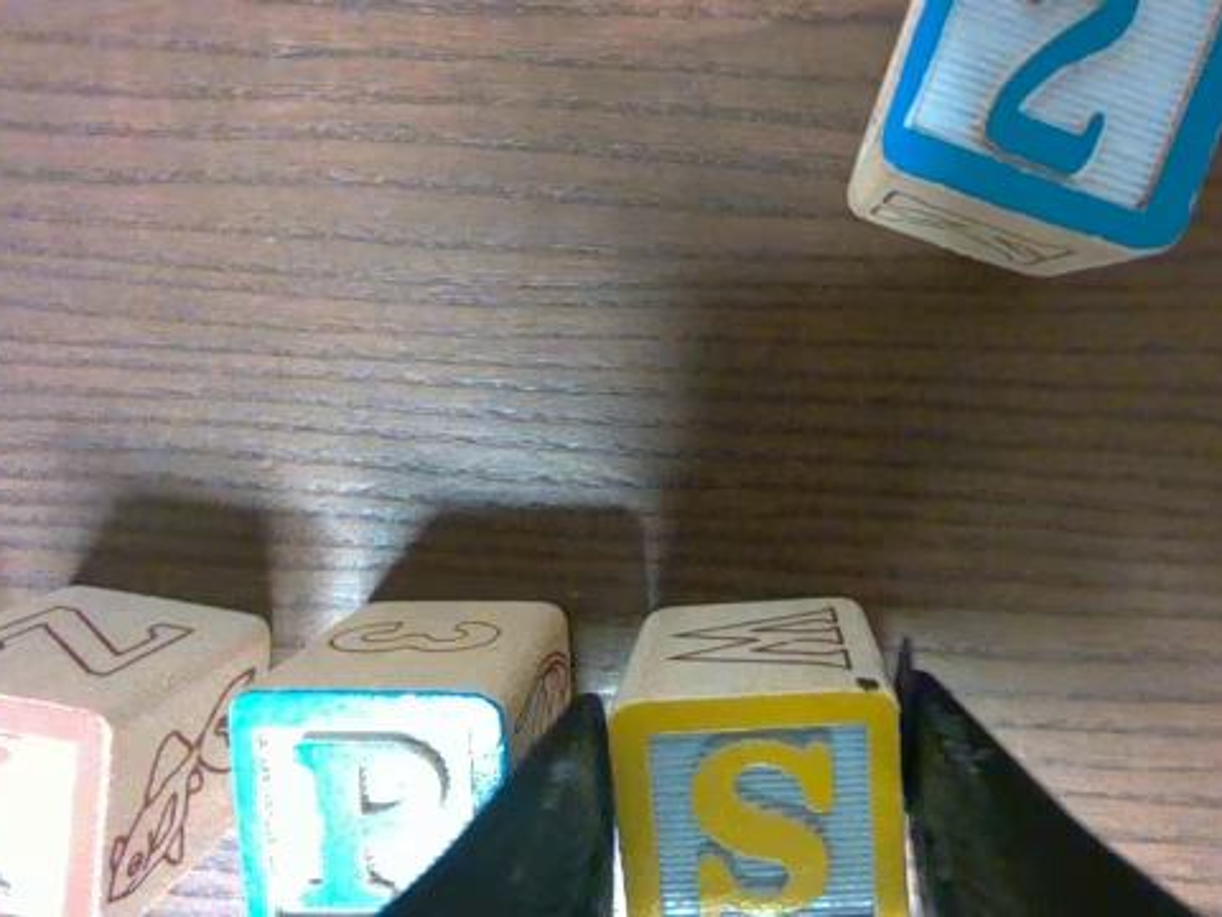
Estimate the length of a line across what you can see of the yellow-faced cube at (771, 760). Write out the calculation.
Actual span ≈ 2.9 cm
Edge pixels: (614, 768), (897, 755)
Span in pixels = √((897 - 614)² + (768 - 755)²) = 283 px
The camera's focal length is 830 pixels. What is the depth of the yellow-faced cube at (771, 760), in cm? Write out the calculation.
Depth = focal length · actual span / span in pixels = 830 · 2.9 / 283 = 8.5 cm
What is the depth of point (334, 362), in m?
0.110
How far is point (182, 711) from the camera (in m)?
0.096
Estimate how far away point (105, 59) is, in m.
0.105
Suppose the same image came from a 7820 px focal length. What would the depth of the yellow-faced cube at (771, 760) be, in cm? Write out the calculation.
Depth = focal length · actual span / span in pixels = 7820 · 2.9 / 283 = 80.1 cm
